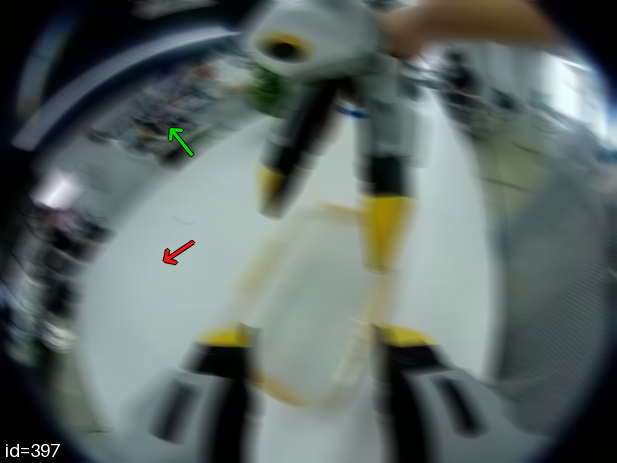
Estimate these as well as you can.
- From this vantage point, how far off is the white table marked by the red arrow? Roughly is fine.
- ~33 centimeters.
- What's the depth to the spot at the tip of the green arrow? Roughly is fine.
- ~300 centimeters.
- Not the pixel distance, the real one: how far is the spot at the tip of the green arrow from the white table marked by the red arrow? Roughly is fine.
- ~430 centimeters.
